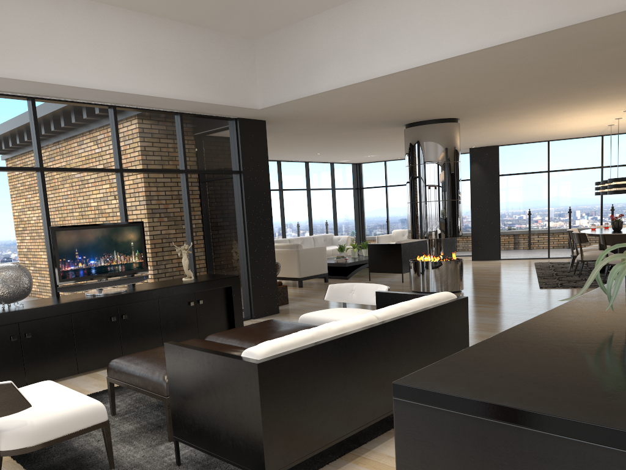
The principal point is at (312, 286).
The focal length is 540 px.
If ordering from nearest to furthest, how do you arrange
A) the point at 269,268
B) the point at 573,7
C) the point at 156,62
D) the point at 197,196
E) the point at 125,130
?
the point at 573,7, the point at 156,62, the point at 125,130, the point at 197,196, the point at 269,268

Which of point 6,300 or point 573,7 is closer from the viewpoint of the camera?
point 573,7

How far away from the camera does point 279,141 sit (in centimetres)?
979

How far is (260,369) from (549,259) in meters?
11.8

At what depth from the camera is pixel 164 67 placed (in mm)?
5744

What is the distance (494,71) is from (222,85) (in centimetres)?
301

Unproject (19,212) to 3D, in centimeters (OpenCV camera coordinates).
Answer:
(-293, -74, 539)

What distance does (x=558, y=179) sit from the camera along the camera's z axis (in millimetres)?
12497

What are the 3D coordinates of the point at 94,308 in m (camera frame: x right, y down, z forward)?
(-2.10, 0.20, 5.18)

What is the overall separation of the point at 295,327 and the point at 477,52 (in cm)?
290

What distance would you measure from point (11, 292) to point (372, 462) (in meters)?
3.56

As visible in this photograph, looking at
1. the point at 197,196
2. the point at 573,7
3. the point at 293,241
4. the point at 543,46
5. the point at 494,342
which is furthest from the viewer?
the point at 293,241

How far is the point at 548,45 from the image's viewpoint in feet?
15.4

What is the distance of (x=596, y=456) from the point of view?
0.85m

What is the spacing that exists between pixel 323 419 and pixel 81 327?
3.28 meters

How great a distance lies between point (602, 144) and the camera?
39.4ft

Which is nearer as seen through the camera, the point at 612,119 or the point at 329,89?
the point at 329,89

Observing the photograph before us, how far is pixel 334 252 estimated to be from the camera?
44.0ft

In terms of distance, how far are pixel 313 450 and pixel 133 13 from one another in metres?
4.85

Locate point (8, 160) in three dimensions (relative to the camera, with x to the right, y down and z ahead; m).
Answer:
(-2.98, -1.24, 5.29)

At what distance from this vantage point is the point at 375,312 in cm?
331

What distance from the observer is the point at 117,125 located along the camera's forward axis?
19.7 feet

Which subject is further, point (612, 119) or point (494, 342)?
point (612, 119)
